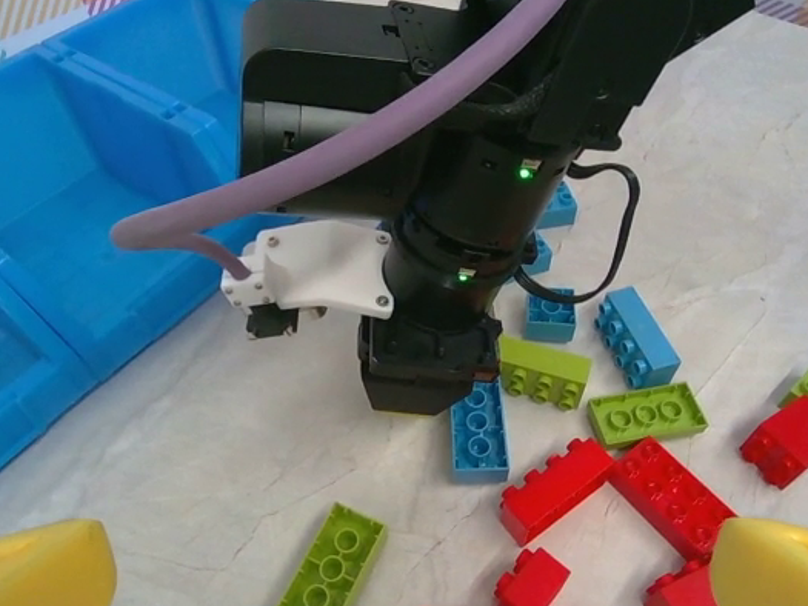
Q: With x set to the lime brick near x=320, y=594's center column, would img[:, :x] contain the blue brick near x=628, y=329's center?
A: no
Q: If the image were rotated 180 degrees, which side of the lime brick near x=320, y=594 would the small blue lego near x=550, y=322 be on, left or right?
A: left
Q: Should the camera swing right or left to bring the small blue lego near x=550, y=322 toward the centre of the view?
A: right
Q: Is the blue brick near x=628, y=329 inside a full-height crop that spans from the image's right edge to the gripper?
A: yes
